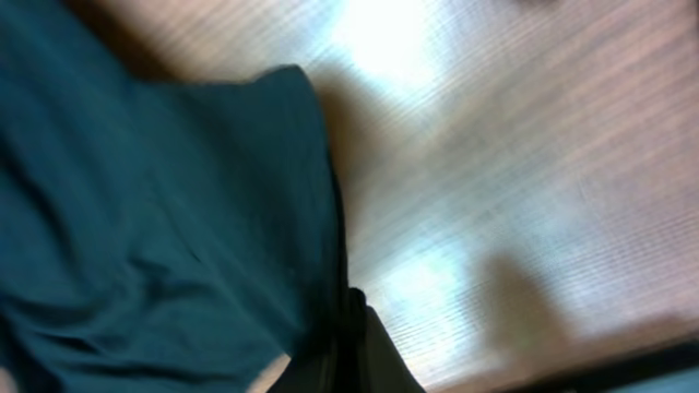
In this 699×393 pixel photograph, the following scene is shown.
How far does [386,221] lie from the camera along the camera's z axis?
0.244 m

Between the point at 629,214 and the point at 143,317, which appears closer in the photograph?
the point at 629,214

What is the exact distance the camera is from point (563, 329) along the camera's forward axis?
0.794 feet

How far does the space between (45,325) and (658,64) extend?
19.75 inches

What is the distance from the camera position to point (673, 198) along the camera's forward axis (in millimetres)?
202

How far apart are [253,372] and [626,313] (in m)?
0.283

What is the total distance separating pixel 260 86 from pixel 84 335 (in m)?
0.285

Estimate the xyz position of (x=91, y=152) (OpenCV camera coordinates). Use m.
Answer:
(-0.193, -0.032, 0.266)

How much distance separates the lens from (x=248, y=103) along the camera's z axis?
0.748ft

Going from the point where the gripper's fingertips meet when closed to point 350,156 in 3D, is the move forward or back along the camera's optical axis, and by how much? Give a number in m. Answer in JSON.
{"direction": "forward", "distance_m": 0.139}

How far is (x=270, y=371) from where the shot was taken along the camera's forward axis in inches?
11.87

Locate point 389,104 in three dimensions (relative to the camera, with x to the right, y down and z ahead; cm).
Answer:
(2.7, -5.6, 21.8)

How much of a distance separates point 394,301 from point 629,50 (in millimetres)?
207

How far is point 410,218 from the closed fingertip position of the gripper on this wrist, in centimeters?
15.2

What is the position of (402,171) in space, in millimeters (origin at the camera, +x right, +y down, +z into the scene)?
(37, -15, 230)

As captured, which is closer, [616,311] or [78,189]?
[616,311]

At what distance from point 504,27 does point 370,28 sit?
7.4 cm

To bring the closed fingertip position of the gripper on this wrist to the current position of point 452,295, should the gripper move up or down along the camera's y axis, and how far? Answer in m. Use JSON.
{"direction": "down", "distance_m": 0.036}

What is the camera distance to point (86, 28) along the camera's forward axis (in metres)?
0.237

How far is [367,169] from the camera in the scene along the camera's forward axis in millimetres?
235

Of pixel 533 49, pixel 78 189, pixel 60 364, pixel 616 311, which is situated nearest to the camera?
pixel 533 49

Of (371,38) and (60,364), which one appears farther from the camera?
(60,364)

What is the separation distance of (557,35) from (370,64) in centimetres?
10.2

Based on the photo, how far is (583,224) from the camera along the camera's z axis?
0.713 ft

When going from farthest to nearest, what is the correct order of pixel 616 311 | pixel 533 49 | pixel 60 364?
pixel 60 364, pixel 616 311, pixel 533 49

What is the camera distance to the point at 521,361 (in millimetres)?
257

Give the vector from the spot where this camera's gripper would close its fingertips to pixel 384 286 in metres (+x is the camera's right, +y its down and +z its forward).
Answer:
(0.029, 0.032, 0.166)
